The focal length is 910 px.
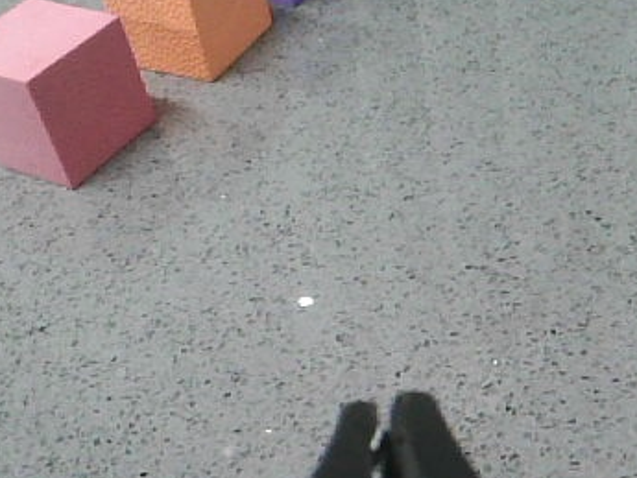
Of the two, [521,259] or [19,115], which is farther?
[19,115]

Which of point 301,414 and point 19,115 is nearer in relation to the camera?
point 301,414

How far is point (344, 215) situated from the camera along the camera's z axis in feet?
1.270

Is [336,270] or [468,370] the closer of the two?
[468,370]

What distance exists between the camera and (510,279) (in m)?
0.344

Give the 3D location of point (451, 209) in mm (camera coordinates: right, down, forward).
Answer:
(56, -12, 379)

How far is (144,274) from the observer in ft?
1.250

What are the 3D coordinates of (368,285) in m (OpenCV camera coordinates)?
(0.019, 0.018, 0.354)

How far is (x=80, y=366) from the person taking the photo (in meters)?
0.349

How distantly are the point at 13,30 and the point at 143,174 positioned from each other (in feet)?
0.288

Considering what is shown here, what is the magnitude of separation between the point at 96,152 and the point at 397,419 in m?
0.357

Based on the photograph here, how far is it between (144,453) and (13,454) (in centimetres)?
4.7

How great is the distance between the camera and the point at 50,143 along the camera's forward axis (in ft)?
1.365

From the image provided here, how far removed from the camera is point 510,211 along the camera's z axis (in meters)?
0.371

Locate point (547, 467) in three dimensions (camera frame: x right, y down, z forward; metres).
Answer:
(0.072, 0.072, 0.282)

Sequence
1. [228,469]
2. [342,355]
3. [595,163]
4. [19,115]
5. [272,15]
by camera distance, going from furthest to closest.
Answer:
[272,15] > [19,115] > [595,163] > [342,355] > [228,469]

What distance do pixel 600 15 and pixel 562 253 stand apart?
184 mm

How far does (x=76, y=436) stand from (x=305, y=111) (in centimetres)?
19.7

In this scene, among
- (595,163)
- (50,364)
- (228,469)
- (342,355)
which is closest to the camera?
(228,469)

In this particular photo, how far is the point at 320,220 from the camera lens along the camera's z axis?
388 millimetres

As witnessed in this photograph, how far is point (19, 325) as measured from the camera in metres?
0.371

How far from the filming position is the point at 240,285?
36.7cm

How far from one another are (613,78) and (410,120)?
101mm
